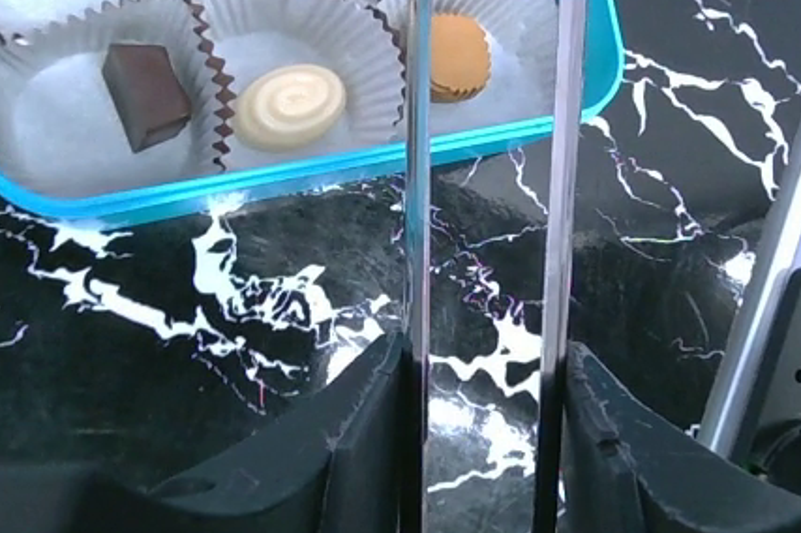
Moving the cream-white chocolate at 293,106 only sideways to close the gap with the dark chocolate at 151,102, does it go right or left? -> left
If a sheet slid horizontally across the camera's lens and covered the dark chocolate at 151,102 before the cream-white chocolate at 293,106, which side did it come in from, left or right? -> left
